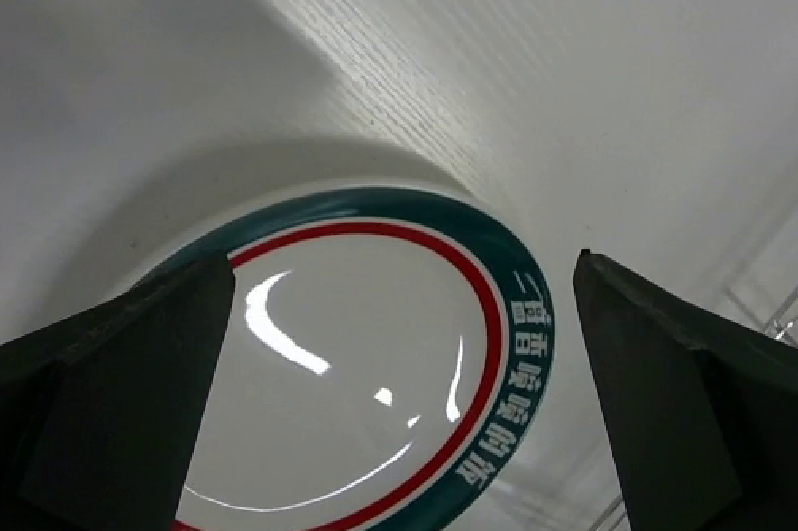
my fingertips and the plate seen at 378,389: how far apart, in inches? That's about 5.2 in.
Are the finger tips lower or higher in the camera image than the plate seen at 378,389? The finger tips are higher in the camera image.
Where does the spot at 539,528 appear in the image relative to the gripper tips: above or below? The spot at 539,528 appears below the gripper tips in the image.
